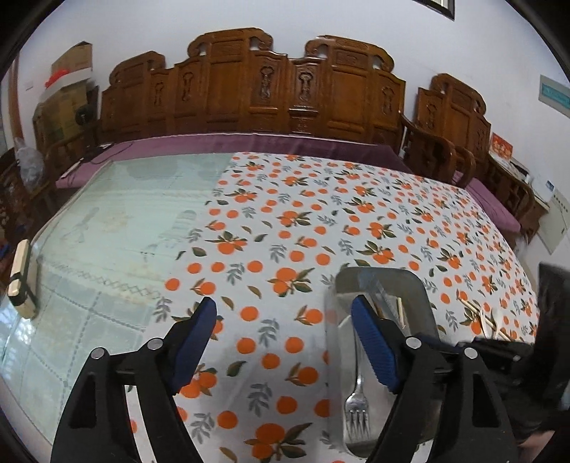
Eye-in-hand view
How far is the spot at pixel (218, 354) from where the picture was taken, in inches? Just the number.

8.4

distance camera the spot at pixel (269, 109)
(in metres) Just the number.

1.063

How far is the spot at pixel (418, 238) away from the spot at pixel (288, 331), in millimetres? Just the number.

318

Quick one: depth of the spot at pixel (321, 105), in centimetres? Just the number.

103.8

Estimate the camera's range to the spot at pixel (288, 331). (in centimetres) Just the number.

24.3

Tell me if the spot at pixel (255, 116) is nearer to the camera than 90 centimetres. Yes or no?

no

